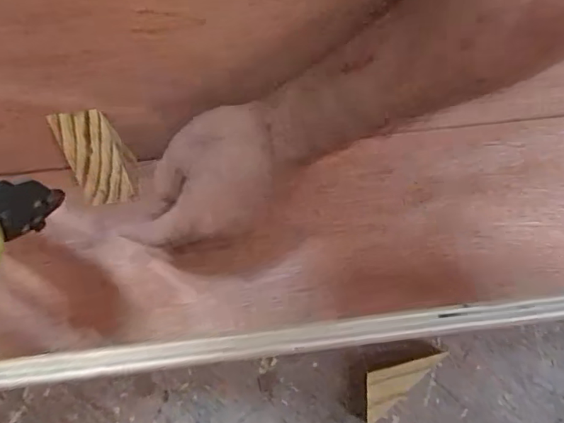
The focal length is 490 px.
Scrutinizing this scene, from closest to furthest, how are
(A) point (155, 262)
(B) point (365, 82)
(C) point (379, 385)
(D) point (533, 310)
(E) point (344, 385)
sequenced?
(D) point (533, 310)
(B) point (365, 82)
(C) point (379, 385)
(E) point (344, 385)
(A) point (155, 262)

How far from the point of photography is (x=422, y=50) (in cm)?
24.1

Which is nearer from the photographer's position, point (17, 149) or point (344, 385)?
point (344, 385)

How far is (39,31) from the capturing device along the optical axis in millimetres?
328

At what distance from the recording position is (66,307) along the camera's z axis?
41.4cm

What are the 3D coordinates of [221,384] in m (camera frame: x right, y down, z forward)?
(-0.042, 0.133, 0.394)

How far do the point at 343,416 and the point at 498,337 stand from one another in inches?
5.26

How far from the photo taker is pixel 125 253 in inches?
16.57

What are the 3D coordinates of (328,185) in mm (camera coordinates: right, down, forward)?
(41, -21, 399)

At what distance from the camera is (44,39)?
1.090 feet

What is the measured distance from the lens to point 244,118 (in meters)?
0.30

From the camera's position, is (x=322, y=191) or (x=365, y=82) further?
(x=322, y=191)

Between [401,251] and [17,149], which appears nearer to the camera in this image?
[401,251]

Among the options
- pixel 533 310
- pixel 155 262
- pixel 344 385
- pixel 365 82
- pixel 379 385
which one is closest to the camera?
pixel 533 310

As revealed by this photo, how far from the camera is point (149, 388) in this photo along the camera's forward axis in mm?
403

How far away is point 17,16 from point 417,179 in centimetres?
28.4

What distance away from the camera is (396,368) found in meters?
0.34

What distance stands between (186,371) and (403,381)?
16.9 centimetres

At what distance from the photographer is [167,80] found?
0.36m

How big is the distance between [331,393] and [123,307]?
0.17 metres

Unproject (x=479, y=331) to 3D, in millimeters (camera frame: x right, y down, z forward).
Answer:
(157, 95, 368)

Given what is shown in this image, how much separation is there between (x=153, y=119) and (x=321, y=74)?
164 millimetres

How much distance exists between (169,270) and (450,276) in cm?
22.1
